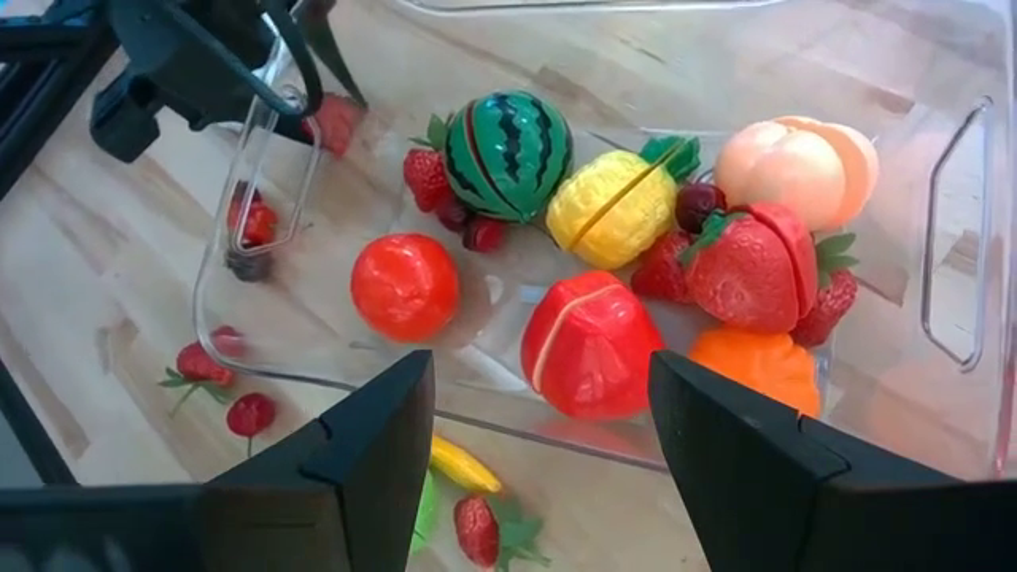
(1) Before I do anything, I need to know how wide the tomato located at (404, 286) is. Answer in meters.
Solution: About 0.052 m
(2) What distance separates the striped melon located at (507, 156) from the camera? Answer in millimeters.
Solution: About 237 mm
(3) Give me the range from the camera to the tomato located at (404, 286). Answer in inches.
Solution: About 9.6 in
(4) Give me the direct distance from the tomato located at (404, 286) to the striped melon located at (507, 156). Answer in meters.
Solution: About 0.077 m
